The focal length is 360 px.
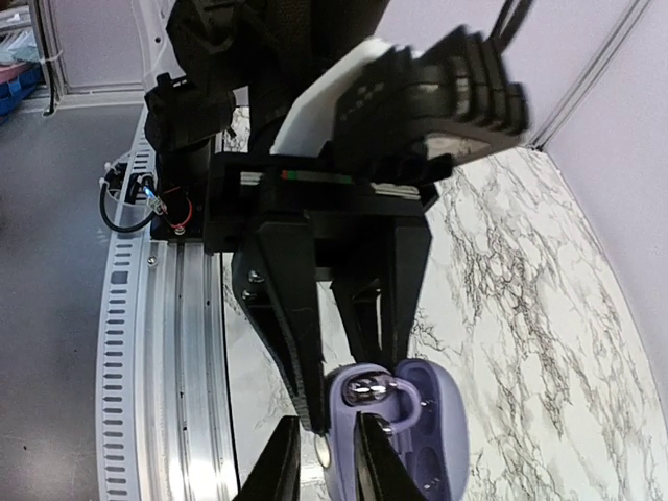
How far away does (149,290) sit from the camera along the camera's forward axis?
0.334m

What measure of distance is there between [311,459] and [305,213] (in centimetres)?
25.9

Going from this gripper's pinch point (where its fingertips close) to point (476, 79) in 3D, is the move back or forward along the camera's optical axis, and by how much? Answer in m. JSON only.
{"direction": "back", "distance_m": 0.032}

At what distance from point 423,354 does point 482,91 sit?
35.1cm

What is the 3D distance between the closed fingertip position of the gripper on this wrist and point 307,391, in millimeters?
25

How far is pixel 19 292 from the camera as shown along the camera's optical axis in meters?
0.287

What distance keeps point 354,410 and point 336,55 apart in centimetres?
14.9

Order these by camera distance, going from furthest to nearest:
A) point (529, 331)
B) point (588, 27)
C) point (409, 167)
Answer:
point (588, 27), point (529, 331), point (409, 167)

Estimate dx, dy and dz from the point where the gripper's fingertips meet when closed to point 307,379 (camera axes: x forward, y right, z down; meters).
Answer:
(0.024, -0.007, -0.007)

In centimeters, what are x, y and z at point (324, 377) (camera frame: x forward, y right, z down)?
(12.3, -0.1, 4.6)

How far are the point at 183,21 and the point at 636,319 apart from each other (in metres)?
0.811

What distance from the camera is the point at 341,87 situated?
9.7cm

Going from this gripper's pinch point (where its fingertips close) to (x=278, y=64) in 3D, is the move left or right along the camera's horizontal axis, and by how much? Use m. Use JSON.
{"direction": "left", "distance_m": 0.026}

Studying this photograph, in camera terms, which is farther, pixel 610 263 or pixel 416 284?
pixel 610 263

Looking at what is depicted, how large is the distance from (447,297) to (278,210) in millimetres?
349

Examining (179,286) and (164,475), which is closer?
(164,475)

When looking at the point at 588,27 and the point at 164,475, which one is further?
the point at 588,27

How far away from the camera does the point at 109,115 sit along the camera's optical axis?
0.450m

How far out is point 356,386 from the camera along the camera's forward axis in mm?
116

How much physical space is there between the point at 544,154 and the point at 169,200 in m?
0.768

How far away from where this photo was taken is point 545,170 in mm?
666

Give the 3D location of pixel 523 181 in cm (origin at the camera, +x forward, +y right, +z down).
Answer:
(61.3, 38.1, -12.9)

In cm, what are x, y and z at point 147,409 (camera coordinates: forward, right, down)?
(27.3, -15.9, 14.4)

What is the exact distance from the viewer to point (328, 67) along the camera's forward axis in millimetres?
156

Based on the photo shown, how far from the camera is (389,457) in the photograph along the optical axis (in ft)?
0.226

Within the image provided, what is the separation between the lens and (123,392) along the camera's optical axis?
0.902ft

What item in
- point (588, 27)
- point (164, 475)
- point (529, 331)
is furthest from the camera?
point (588, 27)
